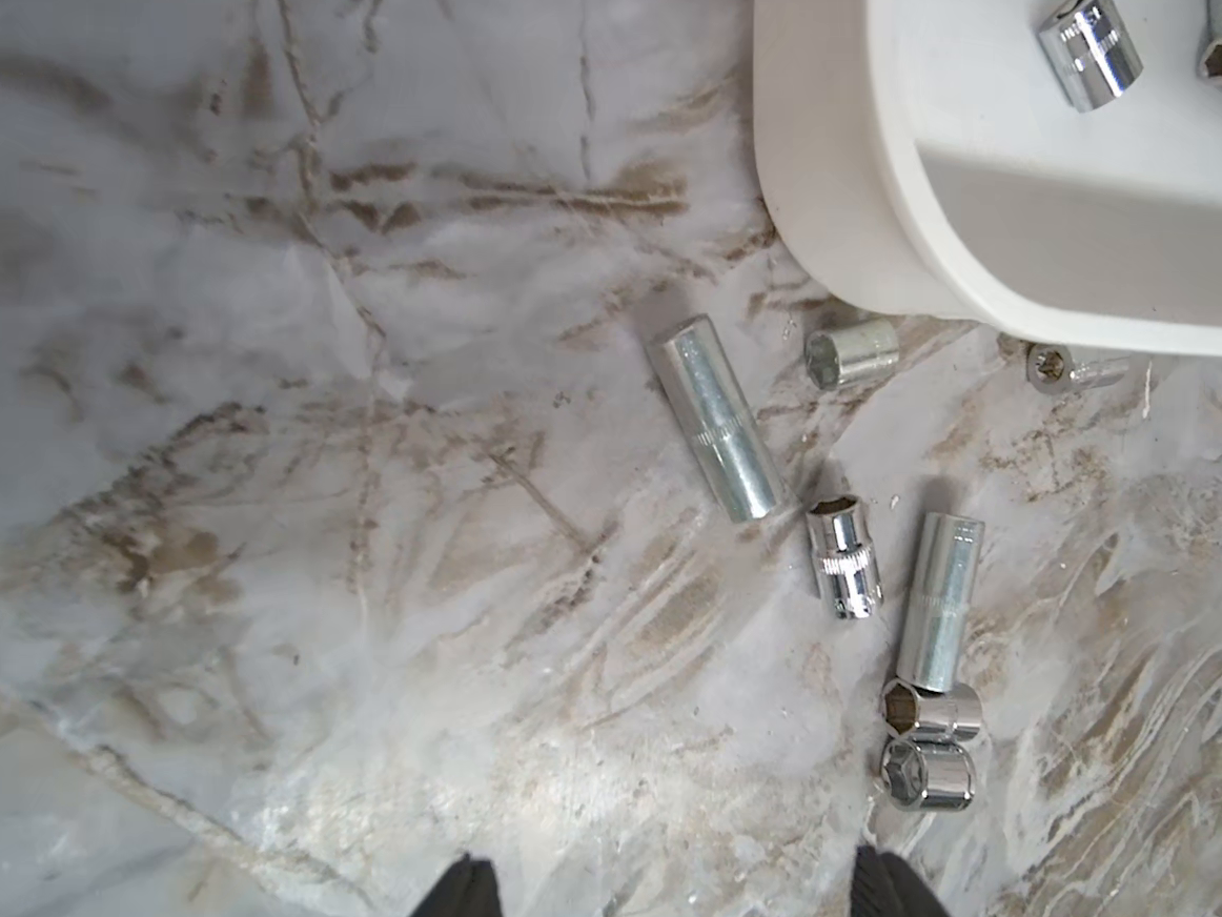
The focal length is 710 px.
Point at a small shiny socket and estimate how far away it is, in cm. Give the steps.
Position in the image: (716, 420)
Endpoints: (674, 327), (761, 517)
Apparent span = √((761 - 674)² + (517 - 327)²) = 209 px
True span ≈ 4.7 cm
Depth = focal length × true span / apparent span = 710 × 4.7 / 209 = 16.0 cm
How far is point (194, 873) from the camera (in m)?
0.151
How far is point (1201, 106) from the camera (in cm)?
23.0
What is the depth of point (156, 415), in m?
0.138
